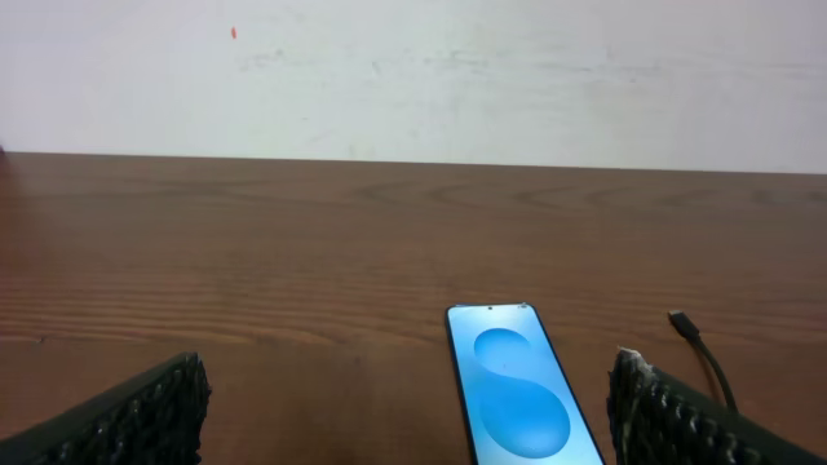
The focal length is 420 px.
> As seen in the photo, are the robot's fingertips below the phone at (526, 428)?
No.
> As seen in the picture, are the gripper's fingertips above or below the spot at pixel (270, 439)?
In the picture, the gripper's fingertips are above the spot at pixel (270, 439).
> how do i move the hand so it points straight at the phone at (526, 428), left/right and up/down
Approximately 7 cm right and 15 cm down.
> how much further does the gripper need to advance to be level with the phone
Roughly 11 cm ahead of the tips.
